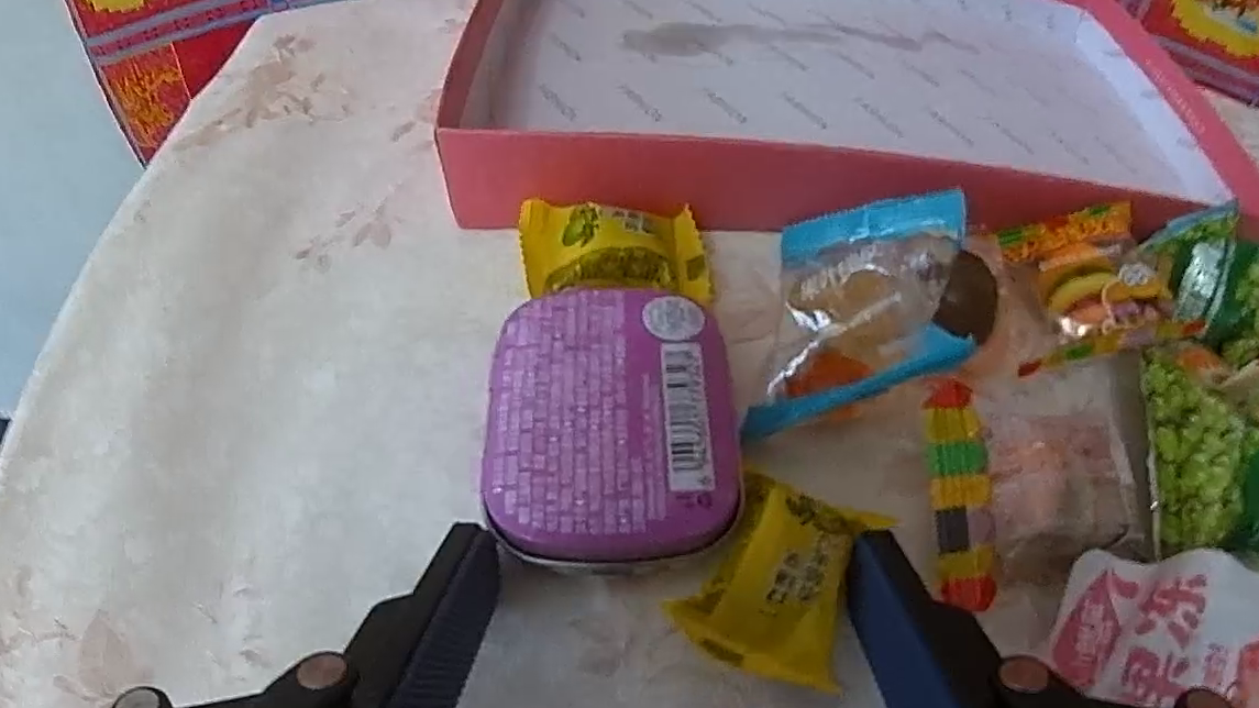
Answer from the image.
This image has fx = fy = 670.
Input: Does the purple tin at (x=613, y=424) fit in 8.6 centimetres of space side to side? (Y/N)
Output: Y
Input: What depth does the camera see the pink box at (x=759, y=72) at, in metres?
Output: Approximately 0.221 metres.
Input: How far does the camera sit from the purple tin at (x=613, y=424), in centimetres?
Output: 12.4 centimetres from the camera.
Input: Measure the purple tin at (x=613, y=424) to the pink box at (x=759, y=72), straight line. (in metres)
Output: Approximately 0.155 metres.
